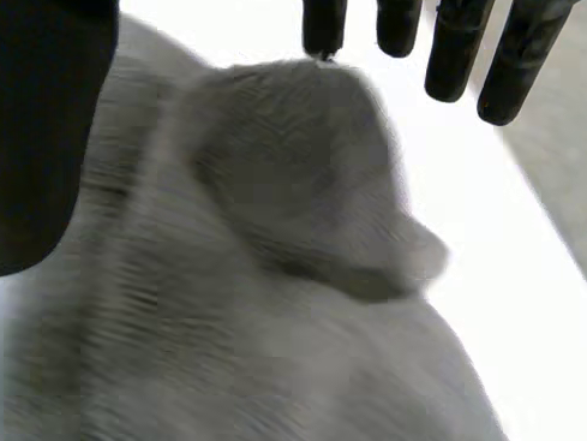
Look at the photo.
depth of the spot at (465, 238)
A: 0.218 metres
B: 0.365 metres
B

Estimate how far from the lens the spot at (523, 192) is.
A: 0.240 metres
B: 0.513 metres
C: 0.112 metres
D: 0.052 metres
B

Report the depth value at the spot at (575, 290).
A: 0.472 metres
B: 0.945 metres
A

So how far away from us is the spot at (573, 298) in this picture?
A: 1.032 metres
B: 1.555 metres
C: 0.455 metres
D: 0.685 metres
C

